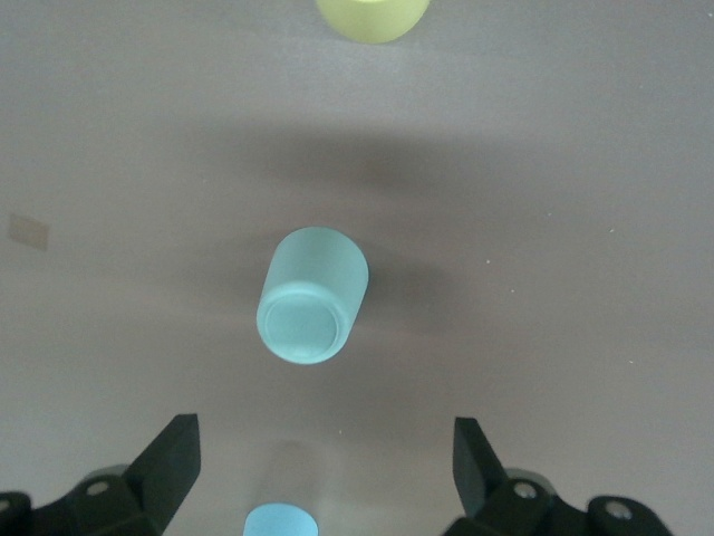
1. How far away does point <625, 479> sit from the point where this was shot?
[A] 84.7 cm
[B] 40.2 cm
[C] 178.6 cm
[B] 40.2 cm
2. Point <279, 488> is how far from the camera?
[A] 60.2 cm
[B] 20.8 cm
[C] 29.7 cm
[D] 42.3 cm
[D] 42.3 cm
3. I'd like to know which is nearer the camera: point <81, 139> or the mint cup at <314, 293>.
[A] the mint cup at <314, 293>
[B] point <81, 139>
[A] the mint cup at <314, 293>
